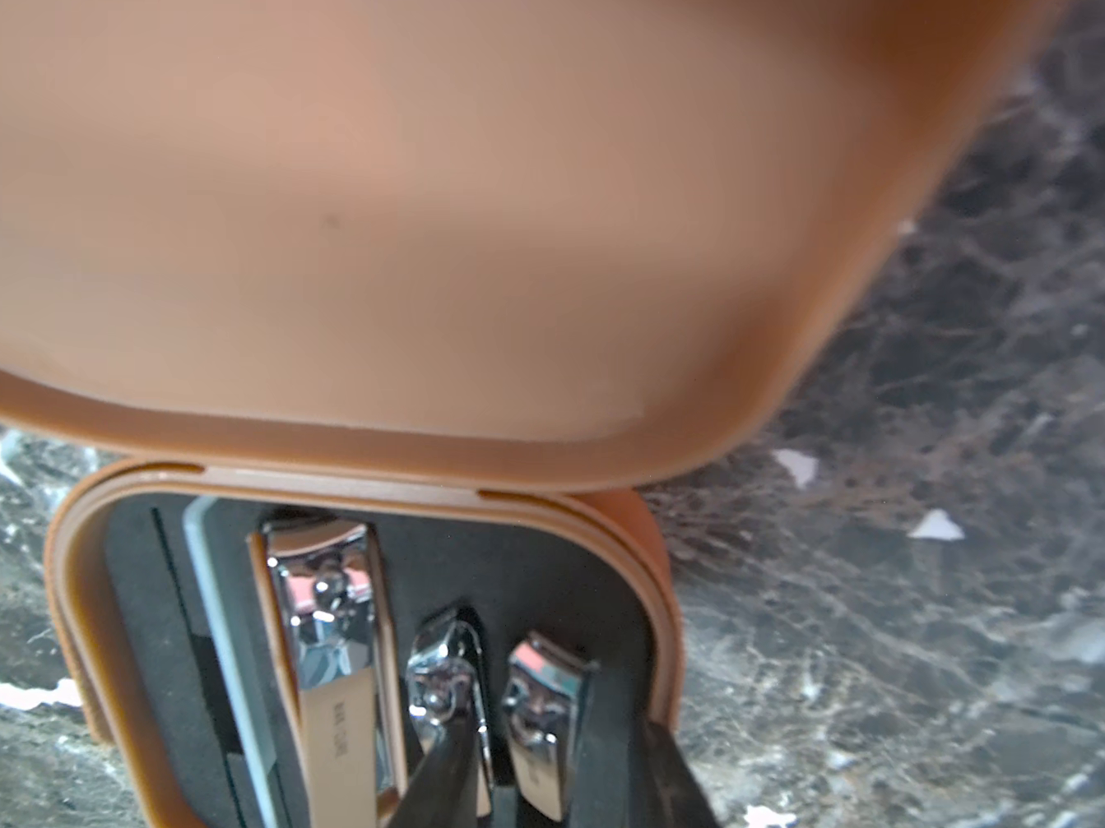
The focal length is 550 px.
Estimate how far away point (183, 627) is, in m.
0.103
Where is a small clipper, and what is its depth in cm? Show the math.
Location: (547, 683)
Edges: (505, 720), (578, 732)
Size in pixels = √((578 - 505)² + (732 - 720)²) = 74 px
Physical size ≈ 1.3 cm
Distance = focal length × physical size / size in pixels = 550 × 1.3 / 74 = 9.7 cm
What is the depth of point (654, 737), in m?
0.087
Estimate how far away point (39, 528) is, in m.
0.115
